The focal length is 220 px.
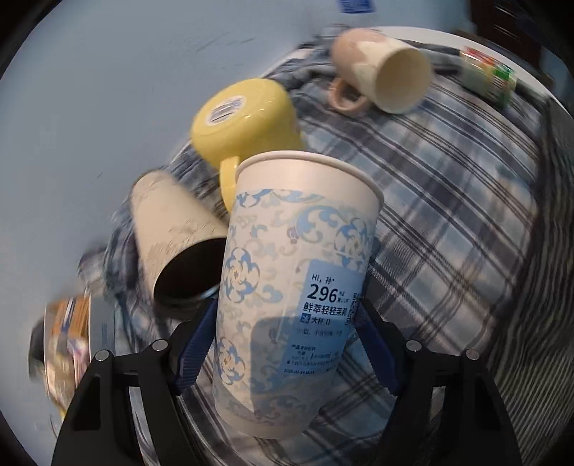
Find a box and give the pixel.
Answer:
[67, 323]

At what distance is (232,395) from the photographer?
83mm

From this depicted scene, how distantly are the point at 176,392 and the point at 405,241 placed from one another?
0.551 ft

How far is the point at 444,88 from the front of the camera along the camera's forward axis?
7.22 inches

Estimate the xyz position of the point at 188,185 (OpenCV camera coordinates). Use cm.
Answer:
(-12.2, -6.0, 25.1)

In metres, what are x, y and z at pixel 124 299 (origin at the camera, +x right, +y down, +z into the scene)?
(-0.200, 0.080, 0.210)

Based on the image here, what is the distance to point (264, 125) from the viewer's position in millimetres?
132

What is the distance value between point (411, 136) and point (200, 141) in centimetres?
19.1

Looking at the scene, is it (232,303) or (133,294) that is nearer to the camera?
(232,303)

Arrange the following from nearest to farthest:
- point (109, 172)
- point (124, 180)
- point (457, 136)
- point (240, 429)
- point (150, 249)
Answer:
point (240, 429) < point (150, 249) < point (457, 136) < point (109, 172) < point (124, 180)

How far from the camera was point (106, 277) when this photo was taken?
210 millimetres

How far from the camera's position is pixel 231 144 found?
0.133 m

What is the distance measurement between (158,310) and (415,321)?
0.593ft

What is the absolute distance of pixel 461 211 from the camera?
13.9 centimetres

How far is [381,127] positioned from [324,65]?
4.43 inches

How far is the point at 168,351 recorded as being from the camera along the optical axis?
2.68 inches

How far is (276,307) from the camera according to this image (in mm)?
84

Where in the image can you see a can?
[488, 77]

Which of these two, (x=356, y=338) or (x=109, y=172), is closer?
(x=356, y=338)
